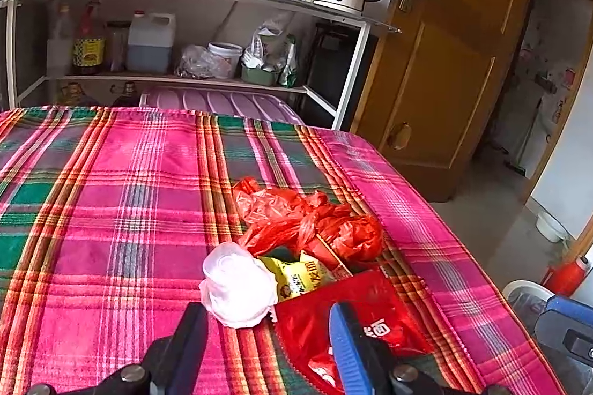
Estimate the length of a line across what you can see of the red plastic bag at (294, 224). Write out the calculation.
Actual span ≈ 11.1 cm
Opposite edges: (238, 213), (382, 243)
Span in the image = √((382 - 238)² + (243 - 213)²) = 147 px
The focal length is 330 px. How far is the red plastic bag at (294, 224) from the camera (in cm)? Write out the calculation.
Distance = focal length × actual span / span in the image = 330 × 11.1 / 147 = 24.9 cm
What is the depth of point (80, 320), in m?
0.168
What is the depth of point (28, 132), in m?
0.321
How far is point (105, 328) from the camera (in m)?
0.169
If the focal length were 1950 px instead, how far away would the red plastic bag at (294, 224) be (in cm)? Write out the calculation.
Distance = focal length × actual span / span in the image = 1950 × 11.1 / 147 = 147.2 cm
